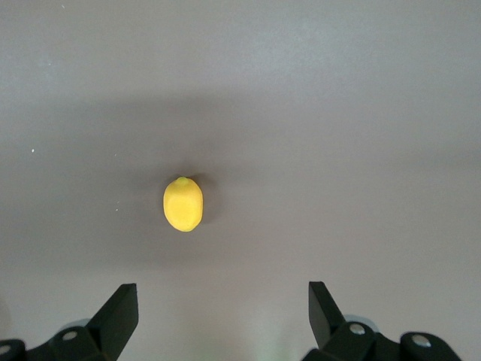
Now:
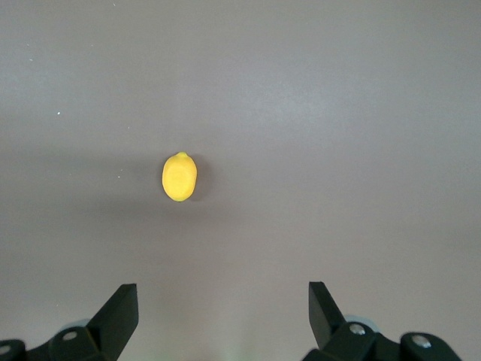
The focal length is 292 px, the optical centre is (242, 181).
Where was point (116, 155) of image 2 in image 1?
[109, 186]
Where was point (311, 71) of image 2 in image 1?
[325, 54]
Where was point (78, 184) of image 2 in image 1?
[75, 223]
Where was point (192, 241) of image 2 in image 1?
[209, 264]
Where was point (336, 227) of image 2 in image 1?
[368, 231]
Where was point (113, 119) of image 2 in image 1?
[96, 148]
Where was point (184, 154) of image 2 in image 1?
[184, 180]
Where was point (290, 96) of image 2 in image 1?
[302, 90]
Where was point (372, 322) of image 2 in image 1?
[414, 319]
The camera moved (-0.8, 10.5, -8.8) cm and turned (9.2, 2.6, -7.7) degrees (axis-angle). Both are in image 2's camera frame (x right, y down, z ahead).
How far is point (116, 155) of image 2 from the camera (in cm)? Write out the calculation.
In image 1: (109, 186)
Lens distortion: small
With the camera's turn undone = (109, 186) rotated by (-9.2, -2.6, 7.7) degrees = (88, 214)
Parallax in y = 214 - 155 = 59 px
Pixels from centre = 214 - 181 = 33 px
Depth = (focal length * move down - pixels from centre * move ahead) / parallax = (292 * 10.5 - 33 * (-8.8)) / 59 = (3066 - (-290.4)) / 59 = 3356.4 / 59 = 56.9 cm
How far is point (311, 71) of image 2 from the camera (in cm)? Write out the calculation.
In image 1: (325, 54)
Lens distortion: small
With the camera's turn undone = (325, 54) rotated by (-9.2, -2.6, 7.7) degrees = (319, 118)
Parallax in y = 118 - 71 = 47 px
Pixels from centre = 118 - 181 = -63 px
Depth = (focal length * move down - pixels from centre * move ahead) / parallax = (292 * 10.5 - (-63) * (-8.8)) / 47 = (3066 - 554.4) / 47 = 2511.6 / 47 = 53.4 cm
